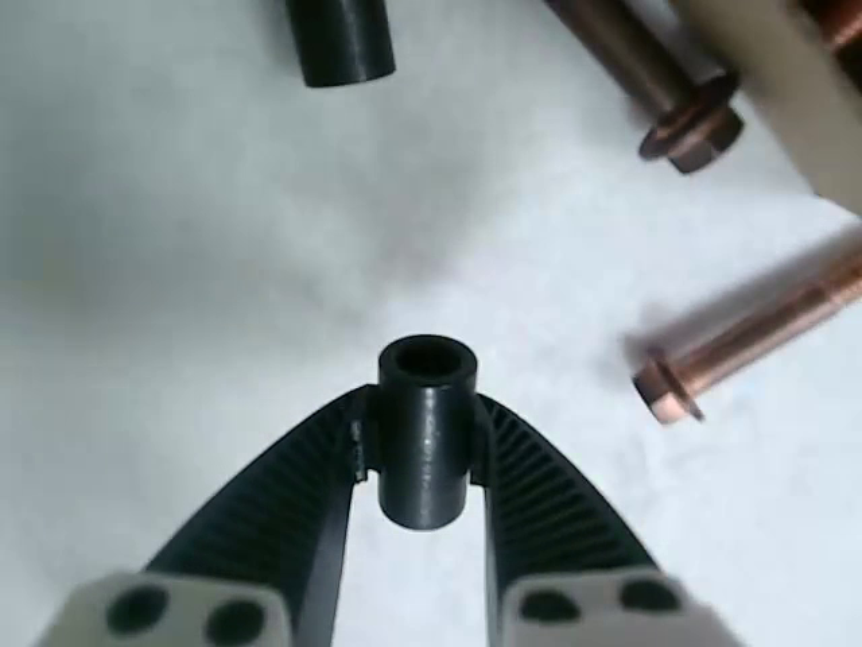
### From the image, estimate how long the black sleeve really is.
40mm.

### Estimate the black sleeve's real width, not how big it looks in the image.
27mm.

